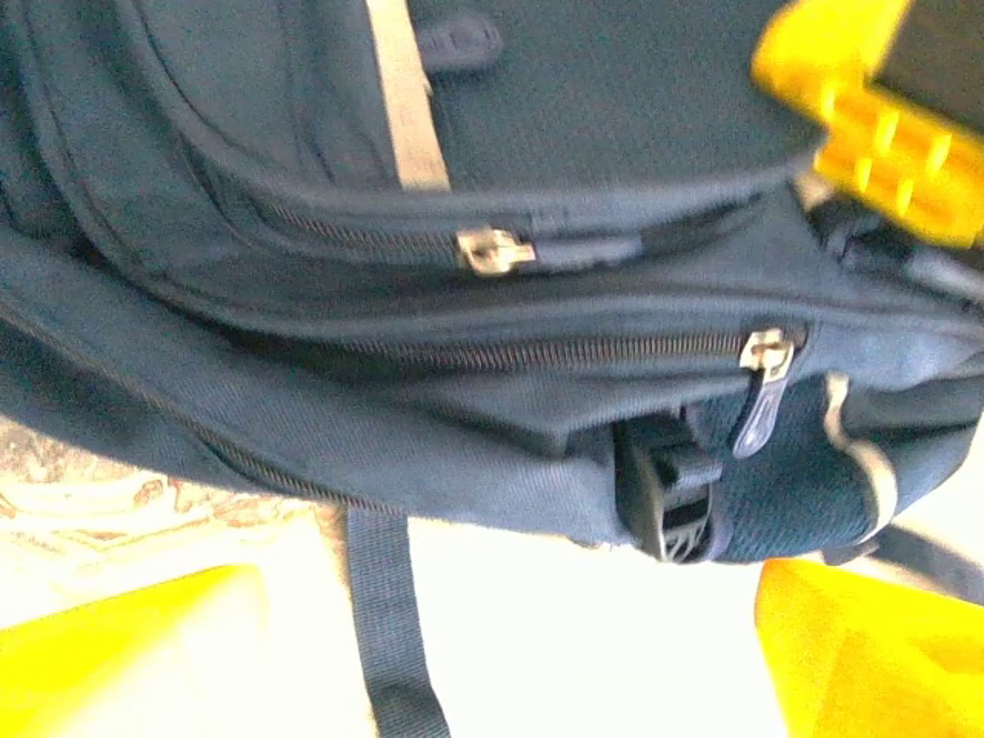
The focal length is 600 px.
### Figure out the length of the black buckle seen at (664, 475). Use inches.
1.6 inches

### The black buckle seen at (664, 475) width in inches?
1.1 inches

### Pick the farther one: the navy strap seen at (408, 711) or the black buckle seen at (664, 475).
The navy strap

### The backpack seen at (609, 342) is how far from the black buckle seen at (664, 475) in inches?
1.6 inches

